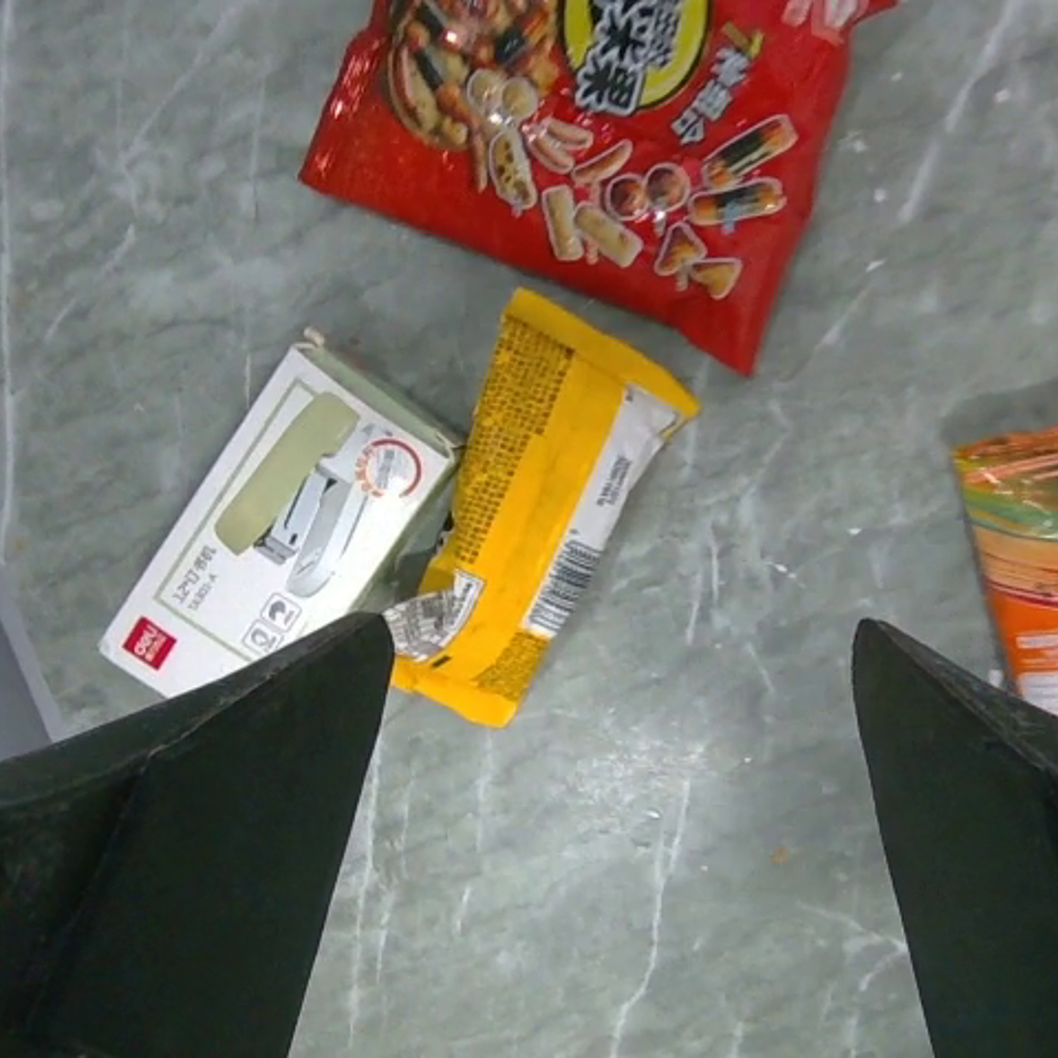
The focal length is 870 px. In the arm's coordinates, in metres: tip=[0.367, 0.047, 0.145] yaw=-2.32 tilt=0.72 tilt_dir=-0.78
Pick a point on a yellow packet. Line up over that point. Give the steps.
Yellow packet: at (574, 417)
Going straight down, the gripper lands at: (655, 531)
Gap right in the picture: about -0.023 m
Gap up in the picture: about 0.037 m
Picture right, in the arm's axes = (cos(yaw), sin(yaw)) = (cos(-2.32), sin(-2.32)) = (-0.681, -0.732)
Picture up, in the arm's axes = (-sin(yaw), cos(yaw)) = (0.732, -0.681)
Move = gap right * picture right + gap up * picture up = -0.023 * (-0.681, -0.732) + 0.037 * (0.732, -0.681) = (0.043, -0.008) m
Target = tip + move = (0.367, 0.047) + (0.043, -0.008) = (0.410, 0.039) m
Distance to move = sqrt(0.043^2 + (-0.008)^2) = 0.044 m
Lined up before the move (within 0.02 m)? 0.044 >= 0.02, so no
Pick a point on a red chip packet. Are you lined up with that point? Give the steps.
Red chip packet: at (622, 148)
Going straight down, the gripper lands at: (655, 531)
Gap right in the picture: about -0.008 m
Gap up in the picture: about 0.110 m
Picture right, in the arm's axes = (cos(yaw), sin(yaw)) = (cos(-2.32), sin(-2.32)) = (-0.681, -0.732)
Picture up, in the arm's axes = (-sin(yaw), cos(yaw)) = (0.732, -0.681)
Move = gap right * picture right + gap up * picture up = -0.008 * (-0.681, -0.732) + 0.110 * (0.732, -0.681) = (0.086, -0.069) m
Target = tip + move = (0.367, 0.047) + (0.086, -0.069) = (0.453, -0.022) m
Distance to move = sqrt(0.086^2 + (-0.069)^2) = 0.110 m
Lined up (within 0.02 m)? 0.110 >= 0.02, so no
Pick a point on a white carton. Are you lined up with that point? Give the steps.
White carton: at (329, 472)
Going straight down, the gripper lands at: (655, 531)
Gap right in the picture: about -0.090 m
Gap up in the picture: about 0.023 m
Picture right, in the arm's axes = (cos(yaw), sin(yaw)) = (cos(-2.32), sin(-2.32)) = (-0.681, -0.732)
Picture up, in the arm's axes = (-sin(yaw), cos(yaw)) = (0.732, -0.681)
Move = gap right * picture right + gap up * picture up = -0.090 * (-0.681, -0.732) + 0.023 * (0.732, -0.681) = (0.078, 0.050) m
Target = tip + move = (0.367, 0.047) + (0.078, 0.050) = (0.445, 0.097) m
Distance to move = sqrt(0.078^2 + 0.050^2) = 0.093 m
Lined up (within 0.02 m)? 0.093 >= 0.02, so no
